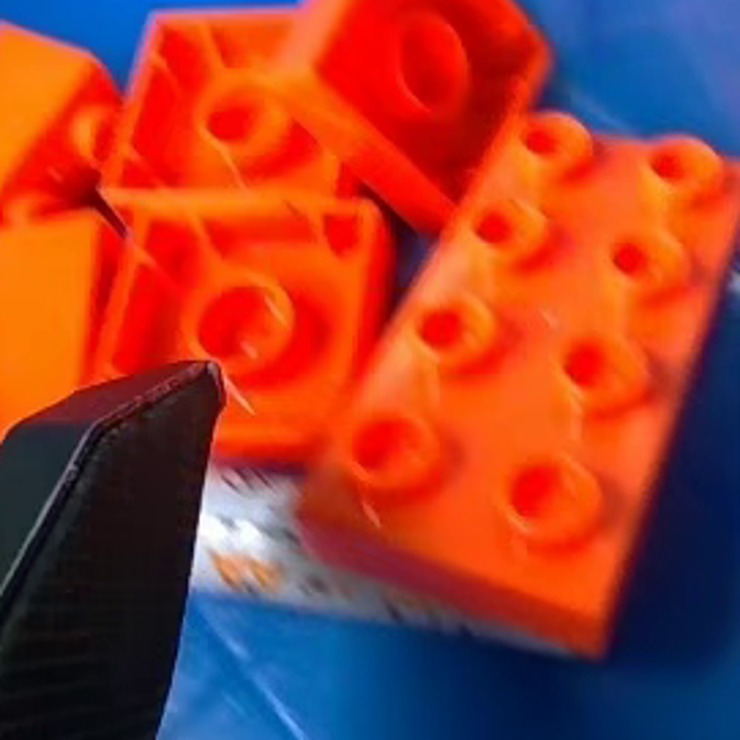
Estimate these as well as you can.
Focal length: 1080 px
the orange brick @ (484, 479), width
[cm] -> roughly 3.0 cm
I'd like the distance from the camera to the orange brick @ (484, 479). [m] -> Around 0.105 m.
